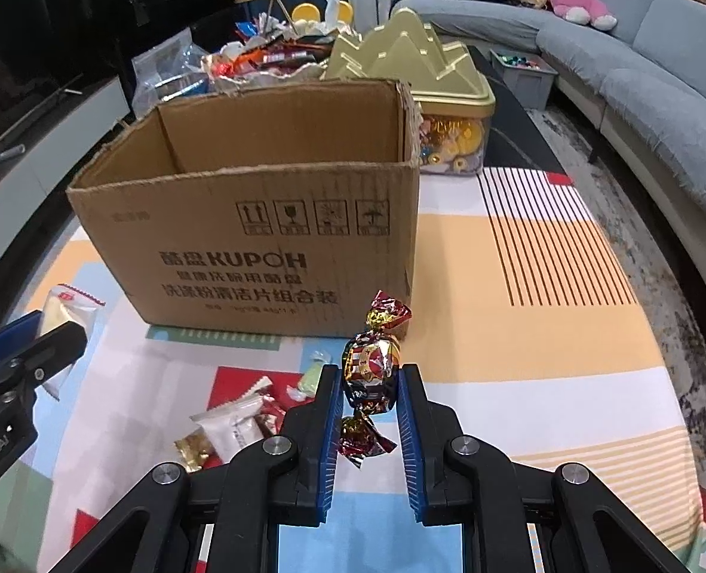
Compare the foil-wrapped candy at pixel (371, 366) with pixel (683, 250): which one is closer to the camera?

the foil-wrapped candy at pixel (371, 366)

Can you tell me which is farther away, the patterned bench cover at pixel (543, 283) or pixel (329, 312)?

the patterned bench cover at pixel (543, 283)

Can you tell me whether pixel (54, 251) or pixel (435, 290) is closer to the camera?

pixel (435, 290)

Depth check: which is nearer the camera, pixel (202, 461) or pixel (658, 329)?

pixel (202, 461)

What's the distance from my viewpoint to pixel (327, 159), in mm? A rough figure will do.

about 314 millimeters

